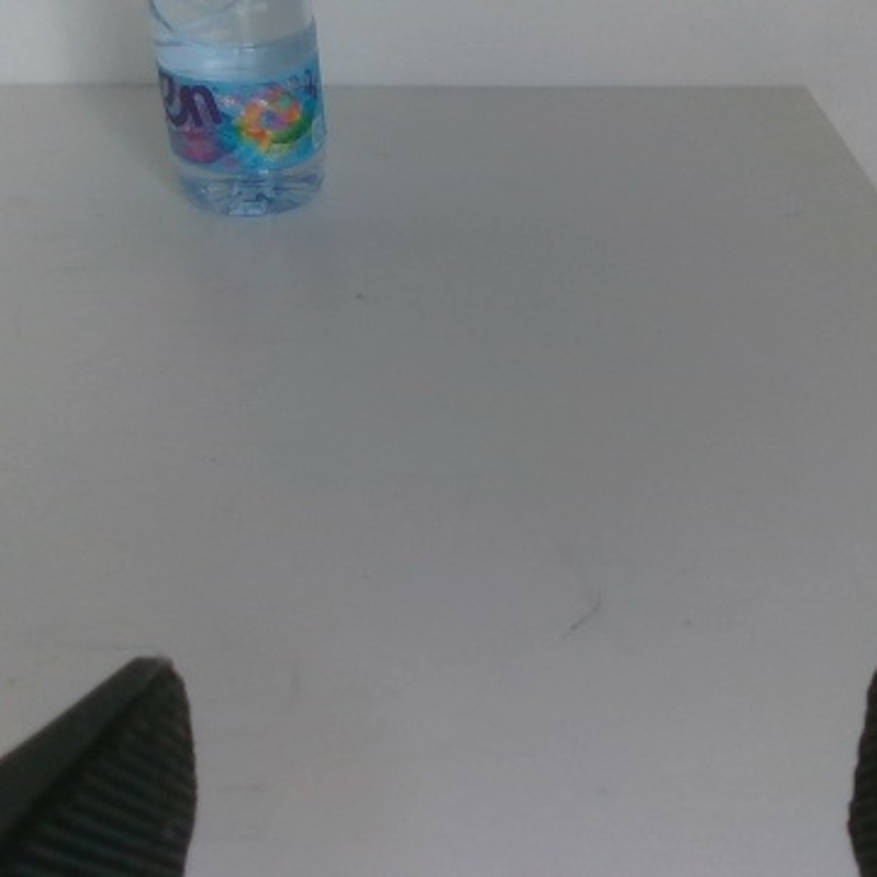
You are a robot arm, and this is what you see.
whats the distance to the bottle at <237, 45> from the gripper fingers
0.380 meters
